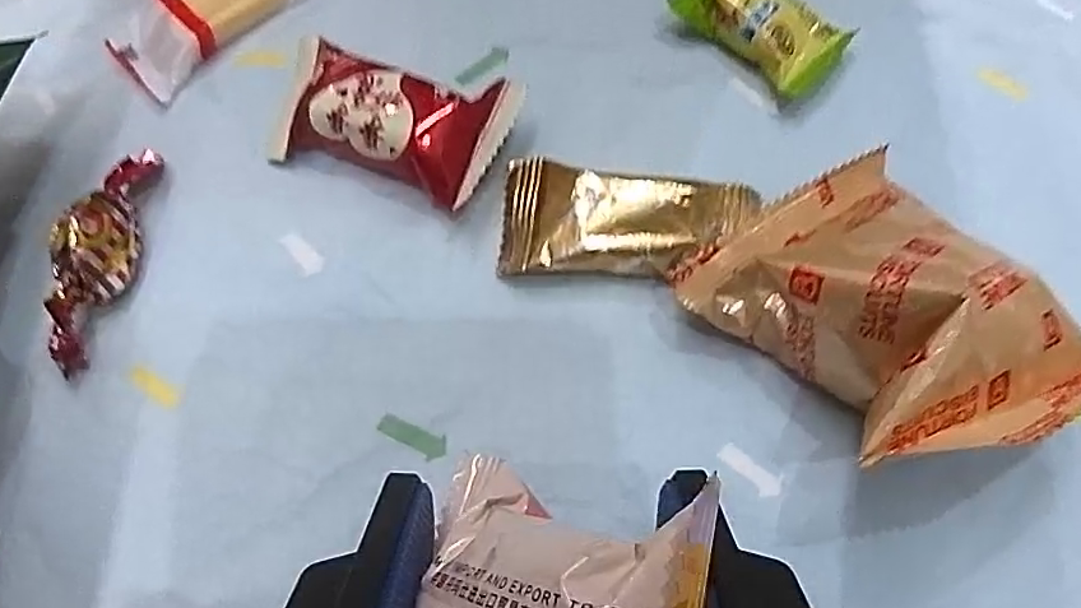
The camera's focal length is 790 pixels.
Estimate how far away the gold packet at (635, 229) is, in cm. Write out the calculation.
Actual span ≈ 4.8 cm
Opposite edges: (504, 215), (722, 239)
Span in the image = √((722 - 504)² + (239 - 215)²) = 219 px
Depth = focal length · actual span / span in the image = 790 · 4.8 / 219 = 17.3 cm
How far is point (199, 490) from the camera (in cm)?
15.3
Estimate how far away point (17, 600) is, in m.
0.14
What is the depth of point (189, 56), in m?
0.20
